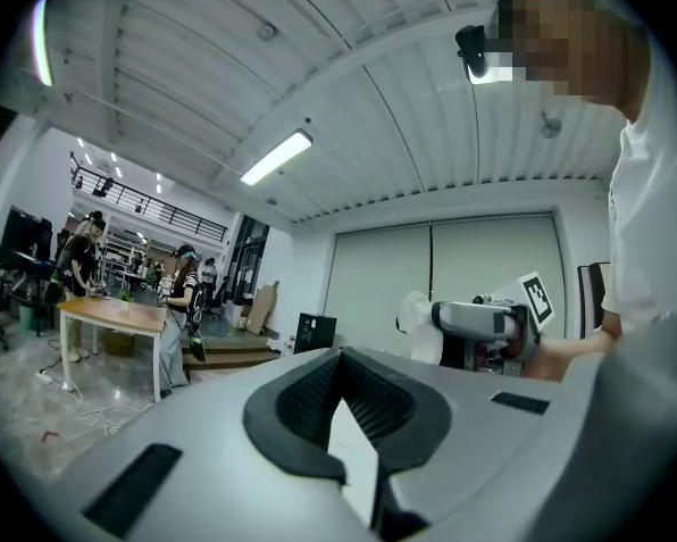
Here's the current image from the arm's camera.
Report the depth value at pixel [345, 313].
9.5 feet
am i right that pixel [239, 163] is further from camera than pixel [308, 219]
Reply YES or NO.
NO
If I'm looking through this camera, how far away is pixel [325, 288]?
10.5 feet
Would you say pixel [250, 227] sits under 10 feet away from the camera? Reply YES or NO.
NO
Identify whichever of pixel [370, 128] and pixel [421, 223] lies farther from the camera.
Pixel [421, 223]
